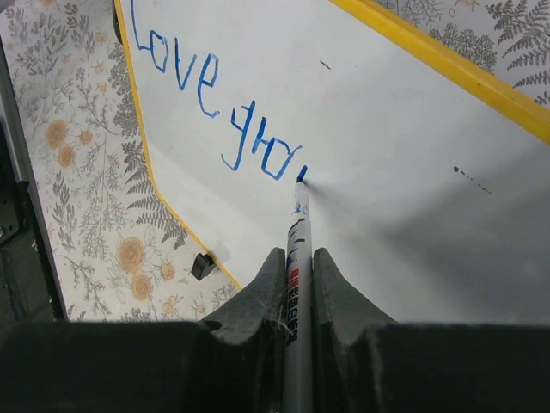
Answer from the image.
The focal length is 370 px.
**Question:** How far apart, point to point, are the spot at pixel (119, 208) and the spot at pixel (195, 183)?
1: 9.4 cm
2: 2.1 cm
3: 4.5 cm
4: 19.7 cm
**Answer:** 4: 19.7 cm

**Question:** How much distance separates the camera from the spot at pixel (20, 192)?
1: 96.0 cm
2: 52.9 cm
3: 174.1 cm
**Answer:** 2: 52.9 cm

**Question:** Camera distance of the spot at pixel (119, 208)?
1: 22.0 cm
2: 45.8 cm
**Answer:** 2: 45.8 cm

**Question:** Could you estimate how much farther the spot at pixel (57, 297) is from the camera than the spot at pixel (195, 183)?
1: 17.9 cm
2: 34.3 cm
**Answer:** 1: 17.9 cm

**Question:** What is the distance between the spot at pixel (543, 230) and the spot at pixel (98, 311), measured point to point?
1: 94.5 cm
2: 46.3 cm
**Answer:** 2: 46.3 cm

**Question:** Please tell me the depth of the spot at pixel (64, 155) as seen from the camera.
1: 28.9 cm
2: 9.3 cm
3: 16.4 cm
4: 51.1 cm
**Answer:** 4: 51.1 cm

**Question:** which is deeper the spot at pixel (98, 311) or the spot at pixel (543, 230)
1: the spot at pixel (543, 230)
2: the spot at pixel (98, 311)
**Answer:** 2: the spot at pixel (98, 311)

